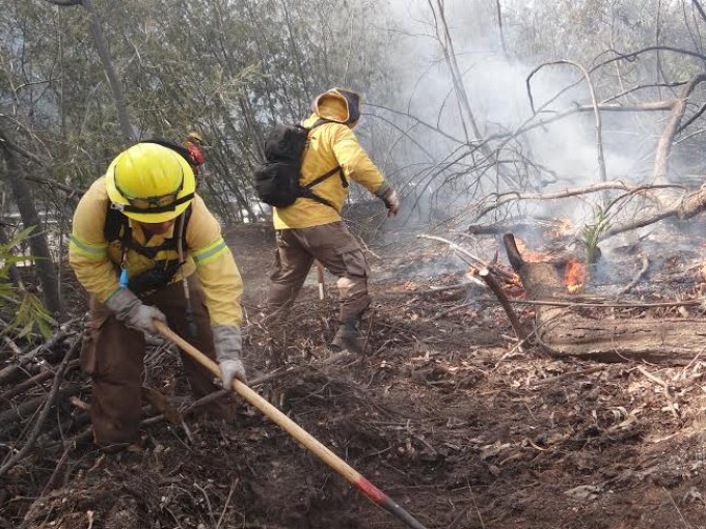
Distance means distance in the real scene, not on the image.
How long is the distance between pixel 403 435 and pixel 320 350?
1520 millimetres

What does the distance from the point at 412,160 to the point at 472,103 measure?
7.53 ft

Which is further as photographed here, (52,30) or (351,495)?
(52,30)

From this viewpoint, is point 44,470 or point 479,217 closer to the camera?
point 44,470

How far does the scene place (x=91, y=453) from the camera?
134 inches

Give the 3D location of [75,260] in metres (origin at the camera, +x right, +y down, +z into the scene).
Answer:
(-1.32, -0.02, 3.24)

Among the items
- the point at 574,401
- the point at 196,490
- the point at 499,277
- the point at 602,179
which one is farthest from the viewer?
the point at 602,179

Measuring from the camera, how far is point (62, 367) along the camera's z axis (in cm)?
346

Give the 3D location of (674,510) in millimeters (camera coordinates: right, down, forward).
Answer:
(1375, 1055, 2812)

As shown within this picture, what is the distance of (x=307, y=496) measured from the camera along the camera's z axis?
125 inches

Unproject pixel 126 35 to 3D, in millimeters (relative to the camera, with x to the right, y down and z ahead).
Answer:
(-2674, -2705, 8021)

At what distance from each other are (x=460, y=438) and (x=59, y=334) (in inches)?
92.7

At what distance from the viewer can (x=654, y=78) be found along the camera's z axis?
1472cm

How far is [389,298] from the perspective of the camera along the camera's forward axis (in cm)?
661

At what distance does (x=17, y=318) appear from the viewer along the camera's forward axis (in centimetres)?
341

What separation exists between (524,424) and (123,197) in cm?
251

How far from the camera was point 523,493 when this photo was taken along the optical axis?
321cm

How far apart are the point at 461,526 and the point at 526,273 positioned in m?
2.90

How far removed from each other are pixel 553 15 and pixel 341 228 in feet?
39.3

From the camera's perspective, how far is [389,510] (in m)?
2.50

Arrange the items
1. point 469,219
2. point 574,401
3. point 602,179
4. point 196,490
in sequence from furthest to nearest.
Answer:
point 469,219 > point 602,179 > point 574,401 > point 196,490

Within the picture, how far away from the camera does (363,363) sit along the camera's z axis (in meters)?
5.02

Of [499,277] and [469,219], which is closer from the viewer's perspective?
[499,277]
